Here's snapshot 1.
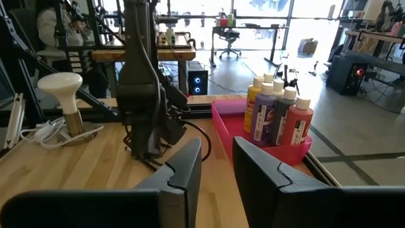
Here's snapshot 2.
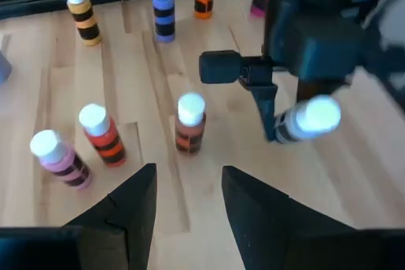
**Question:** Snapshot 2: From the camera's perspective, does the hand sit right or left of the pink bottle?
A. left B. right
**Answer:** B

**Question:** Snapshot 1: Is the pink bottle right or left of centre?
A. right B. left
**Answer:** A

